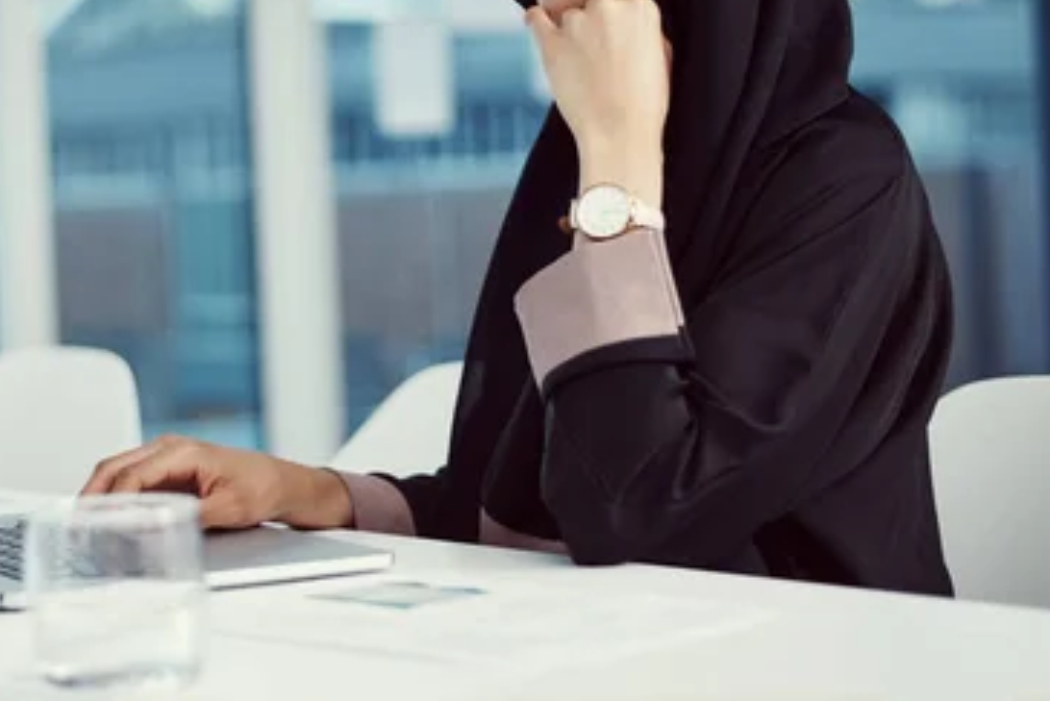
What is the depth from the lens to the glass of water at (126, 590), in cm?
107.4
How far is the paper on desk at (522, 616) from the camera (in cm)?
128.3
